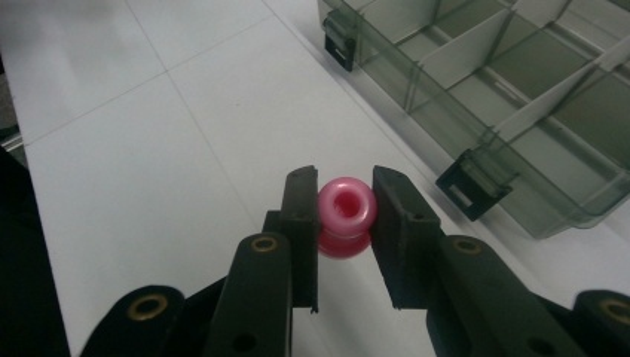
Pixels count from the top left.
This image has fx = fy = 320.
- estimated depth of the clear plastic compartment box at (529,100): 0.190 m
